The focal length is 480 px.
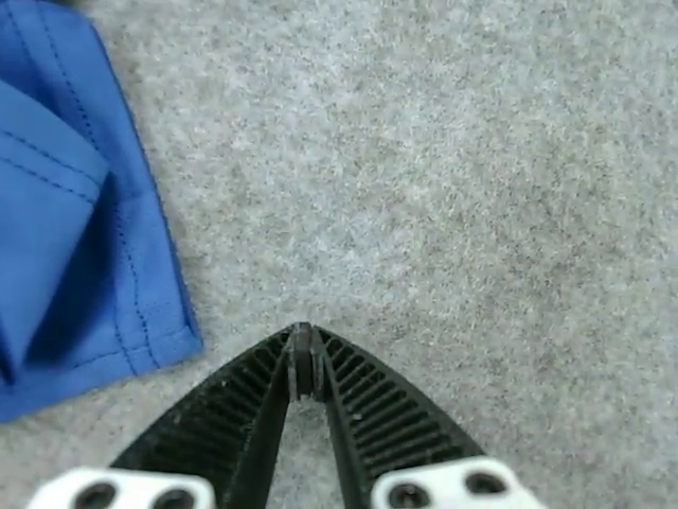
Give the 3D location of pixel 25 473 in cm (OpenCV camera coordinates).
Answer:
(-7.9, 5.9, 12.7)

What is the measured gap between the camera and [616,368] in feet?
0.511

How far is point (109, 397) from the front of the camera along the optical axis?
0.132 m

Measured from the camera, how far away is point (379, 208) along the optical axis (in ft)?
0.491

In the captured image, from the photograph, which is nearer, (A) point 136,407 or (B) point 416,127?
(A) point 136,407

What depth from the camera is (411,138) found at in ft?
0.505

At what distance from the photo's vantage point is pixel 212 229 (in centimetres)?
14.1

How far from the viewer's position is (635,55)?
0.557 ft

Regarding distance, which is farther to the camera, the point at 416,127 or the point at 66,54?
the point at 416,127

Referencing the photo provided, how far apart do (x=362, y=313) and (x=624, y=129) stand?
0.111 metres

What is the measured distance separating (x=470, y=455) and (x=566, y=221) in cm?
10.5

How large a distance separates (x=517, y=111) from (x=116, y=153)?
0.412ft

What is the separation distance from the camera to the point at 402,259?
0.149 metres

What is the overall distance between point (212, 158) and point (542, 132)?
0.354ft

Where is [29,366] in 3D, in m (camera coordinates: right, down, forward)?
(-0.077, 0.030, 0.124)

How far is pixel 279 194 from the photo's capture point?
14.6 centimetres
